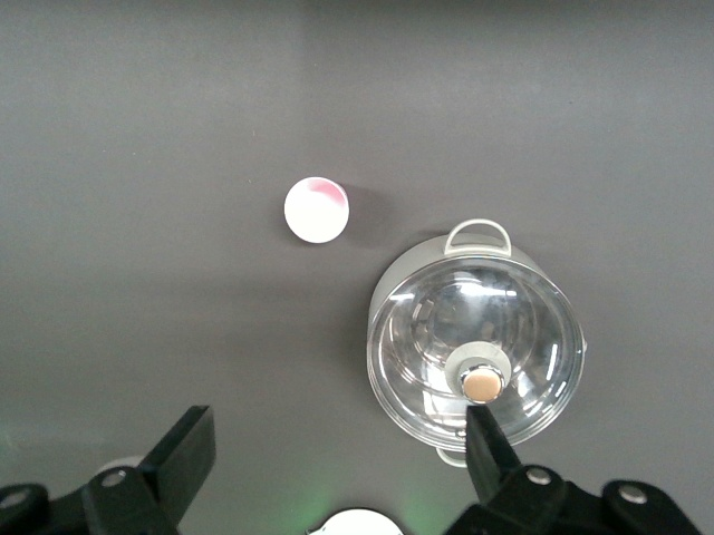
Prompt: Which object has the greater depth, the point at 602,514 or the grey pot at 478,357?
Response: grey pot at 478,357

Prompt: Which object has the greater depth, the point at 353,501 or the point at 463,129?
Response: point at 353,501

Prompt: What is the depth value of the point at 264,419 (inches)?
Response: 26.8

Prompt: How far is it from the point at 463,129 over to the grey pot at 478,357 (inches)?
Response: 11.4

Prompt: Estimate how far from the lens the point at 204,298 is. In inches, please.
Response: 25.1

Prompt: Depth reading at the point at 154,353 (inches)?
Response: 26.2

Prompt: please estimate depth for the point at 318,424
In inches, please.
Response: 26.6

